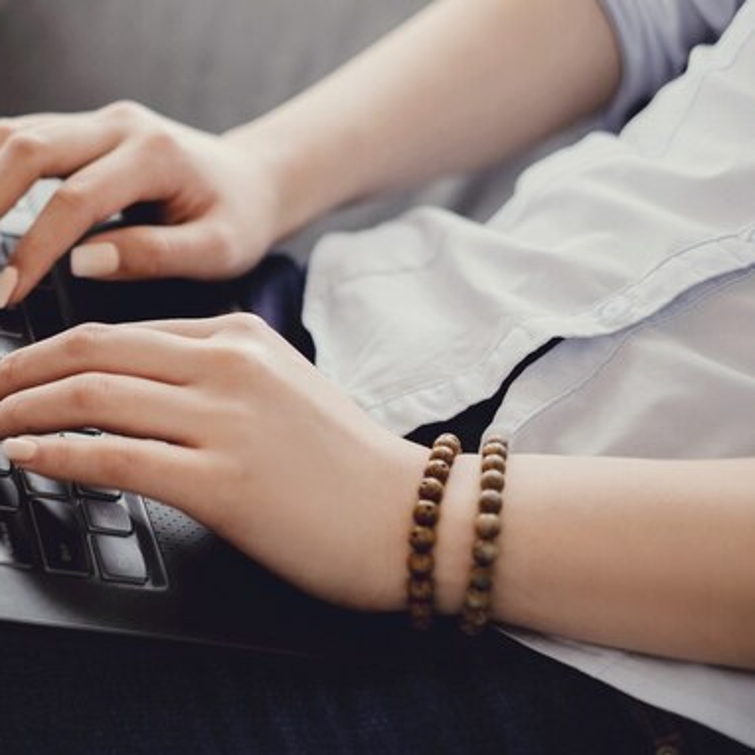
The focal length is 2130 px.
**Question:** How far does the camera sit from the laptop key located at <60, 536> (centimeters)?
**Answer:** Roughly 88.1 centimeters from the viewpoint.

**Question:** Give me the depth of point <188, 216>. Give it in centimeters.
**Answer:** 107.1 centimeters, roughly.

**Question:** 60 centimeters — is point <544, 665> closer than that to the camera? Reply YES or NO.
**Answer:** NO

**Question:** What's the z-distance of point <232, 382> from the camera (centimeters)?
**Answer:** The camera is 88.1 centimeters from point <232, 382>.

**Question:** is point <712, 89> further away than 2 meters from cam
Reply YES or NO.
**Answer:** NO

